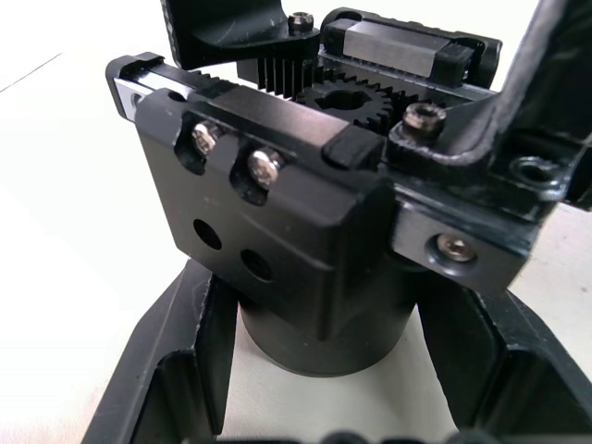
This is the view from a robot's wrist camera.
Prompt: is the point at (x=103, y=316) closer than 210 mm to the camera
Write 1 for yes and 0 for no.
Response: 1

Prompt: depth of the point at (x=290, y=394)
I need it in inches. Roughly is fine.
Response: 3 in

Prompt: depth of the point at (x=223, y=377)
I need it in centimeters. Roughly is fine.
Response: 7 cm

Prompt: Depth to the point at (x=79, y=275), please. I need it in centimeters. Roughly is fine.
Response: 11 cm

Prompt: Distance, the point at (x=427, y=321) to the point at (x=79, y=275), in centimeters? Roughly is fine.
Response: 10 cm

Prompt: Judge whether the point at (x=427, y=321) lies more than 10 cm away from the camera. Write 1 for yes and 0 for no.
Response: 0

